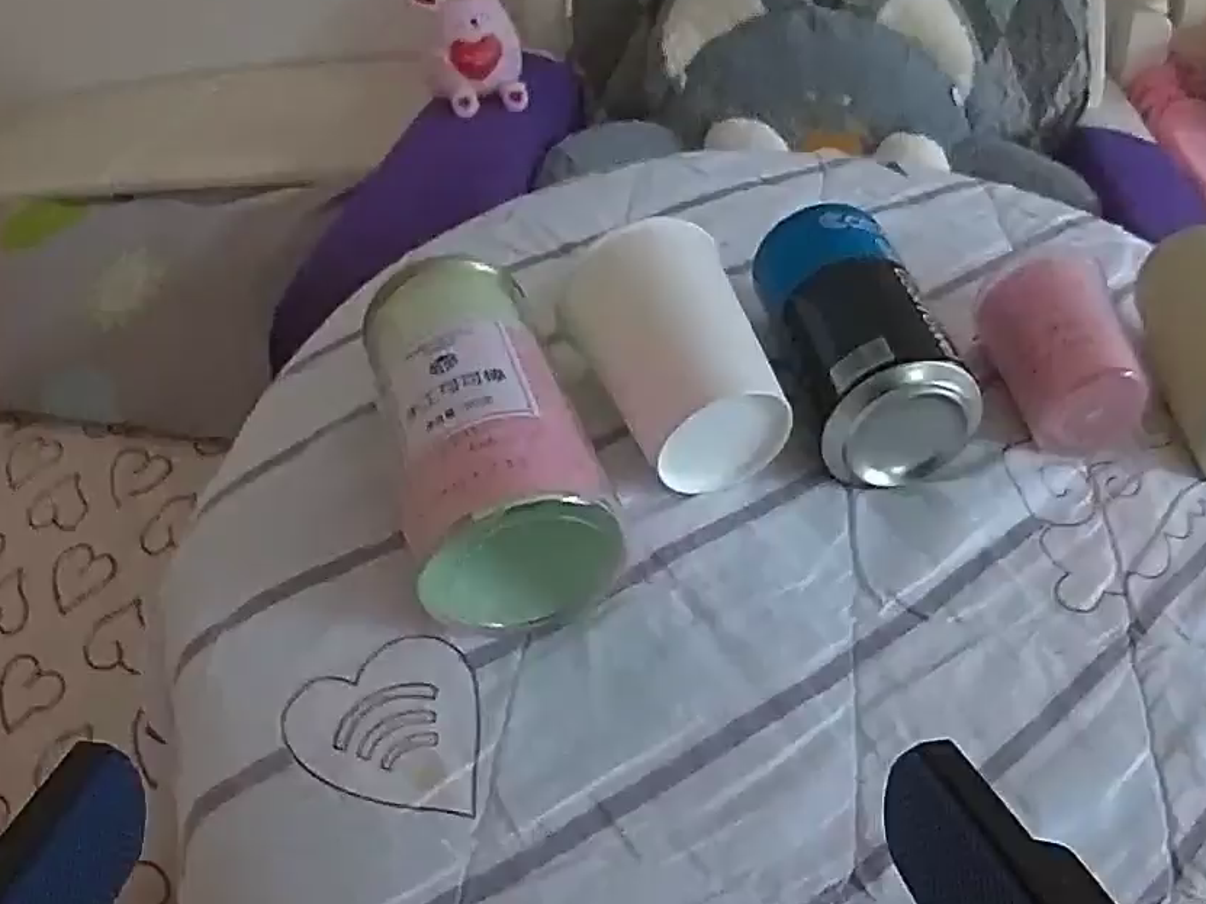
If the pink cup near <1055, 338> tows the white paper cup near <653, 312> behind it, which way is the pair heading in the image, left or right?

right

If the camera pans steadily, which direction, right or left, keeps the pink cup near <1055, 338> in view the longest?

right

If a flash went off at the camera, which object would its light reach last, the grey cat plush or the pink cup near <1055, 338>?

the grey cat plush

Calling sorted(objects, key=lambda o: o.y) on pixel coordinates with y pointing down, which is last, the white paper cup near <653, 312> or the grey cat plush?

the white paper cup

